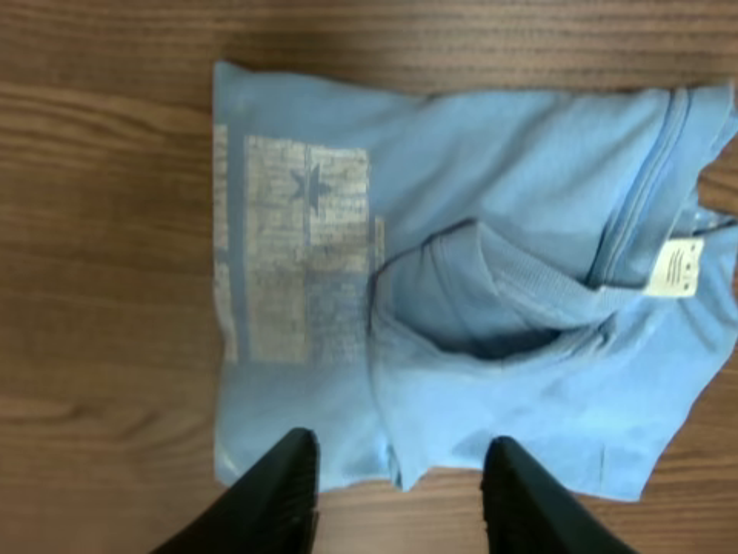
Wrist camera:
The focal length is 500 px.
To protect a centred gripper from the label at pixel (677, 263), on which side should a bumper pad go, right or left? right
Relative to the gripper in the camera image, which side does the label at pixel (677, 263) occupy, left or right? right
